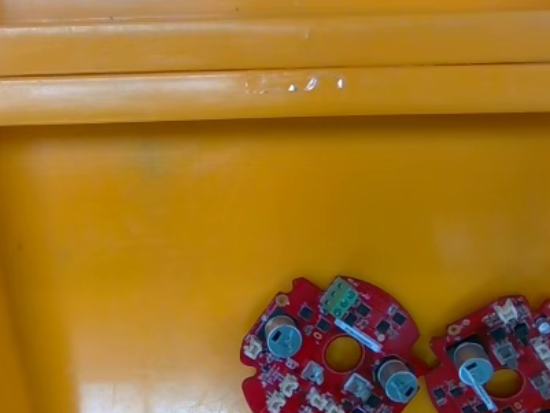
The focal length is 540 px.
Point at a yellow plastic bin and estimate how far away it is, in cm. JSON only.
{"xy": [428, 72], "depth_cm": 17.2}
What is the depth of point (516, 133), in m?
0.241
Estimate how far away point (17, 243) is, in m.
0.257
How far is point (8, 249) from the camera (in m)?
0.258
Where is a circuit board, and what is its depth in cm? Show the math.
Location: (303, 398)
Edge pixels: (253, 366), (417, 360)
Apparent size = √((417 - 253)² + (366 - 360)²) = 164 px
Real size ≈ 8.5 cm
Distance = focal length · real size / apparent size = 540 · 8.5 / 164 = 28.0 cm
